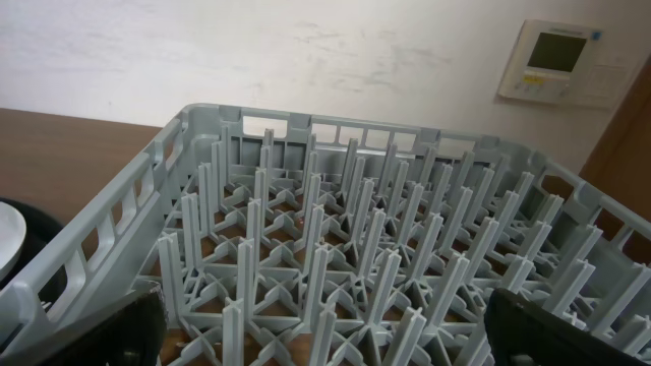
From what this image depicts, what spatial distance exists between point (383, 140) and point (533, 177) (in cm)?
25.7

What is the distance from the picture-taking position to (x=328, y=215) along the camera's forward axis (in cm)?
41.9

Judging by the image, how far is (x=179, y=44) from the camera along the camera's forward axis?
0.542 m

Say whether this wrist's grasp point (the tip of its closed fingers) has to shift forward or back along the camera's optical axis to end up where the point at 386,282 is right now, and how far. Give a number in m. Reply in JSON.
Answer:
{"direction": "forward", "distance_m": 0.160}

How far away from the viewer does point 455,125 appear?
2.034ft

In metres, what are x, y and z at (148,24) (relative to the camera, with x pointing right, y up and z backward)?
(-0.281, 0.254, -0.527)

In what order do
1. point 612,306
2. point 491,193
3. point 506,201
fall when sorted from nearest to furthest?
point 612,306 → point 506,201 → point 491,193

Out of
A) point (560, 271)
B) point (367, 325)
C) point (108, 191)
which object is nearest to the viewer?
point (108, 191)

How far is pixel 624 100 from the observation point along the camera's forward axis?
60.5 cm

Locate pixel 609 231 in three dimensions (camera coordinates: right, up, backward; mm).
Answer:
(323, -55, -367)

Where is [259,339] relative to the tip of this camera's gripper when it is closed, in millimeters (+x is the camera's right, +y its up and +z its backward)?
(-48, -85, -157)

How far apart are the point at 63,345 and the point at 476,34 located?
636 mm

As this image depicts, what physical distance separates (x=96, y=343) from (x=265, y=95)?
55.3 centimetres

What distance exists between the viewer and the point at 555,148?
64.9cm

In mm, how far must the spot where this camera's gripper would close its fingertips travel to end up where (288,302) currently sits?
206

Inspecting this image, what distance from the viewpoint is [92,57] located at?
0.548 m

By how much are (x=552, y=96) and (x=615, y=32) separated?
0.418 feet

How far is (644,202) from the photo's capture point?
0.578 metres

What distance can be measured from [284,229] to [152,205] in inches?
5.46

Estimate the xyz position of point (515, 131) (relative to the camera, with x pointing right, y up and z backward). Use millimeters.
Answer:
(369, 97, -629)

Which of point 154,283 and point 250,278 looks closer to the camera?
point 250,278

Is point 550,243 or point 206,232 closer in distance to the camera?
point 206,232

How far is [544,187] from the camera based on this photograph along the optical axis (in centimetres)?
46.1

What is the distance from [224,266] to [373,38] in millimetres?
435

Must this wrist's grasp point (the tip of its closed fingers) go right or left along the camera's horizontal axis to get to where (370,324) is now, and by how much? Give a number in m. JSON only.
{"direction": "right", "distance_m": 0.040}

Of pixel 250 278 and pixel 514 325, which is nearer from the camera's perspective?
pixel 514 325

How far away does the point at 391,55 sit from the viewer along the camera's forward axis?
558 millimetres
